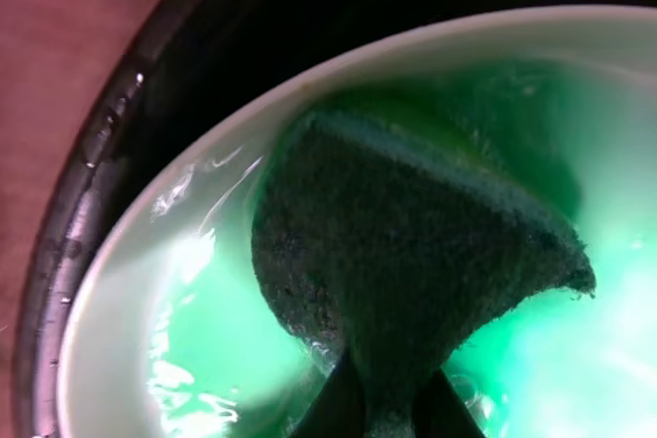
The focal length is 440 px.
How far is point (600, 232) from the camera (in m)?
0.105
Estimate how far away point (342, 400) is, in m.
0.069
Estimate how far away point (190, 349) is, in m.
0.110
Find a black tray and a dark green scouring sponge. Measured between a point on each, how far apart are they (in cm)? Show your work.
Black tray: pixel (246, 23), depth ≈ 8.2 cm
Dark green scouring sponge: pixel (406, 242), depth ≈ 8.3 cm
Offset across the image ≈ 5.0 cm
Depth offset = 8.3 − 8.2 = 0.1 cm
Distance = √(offset across the image² + depth offset²) = √(5.0² + 0.1²) = 5.0 cm
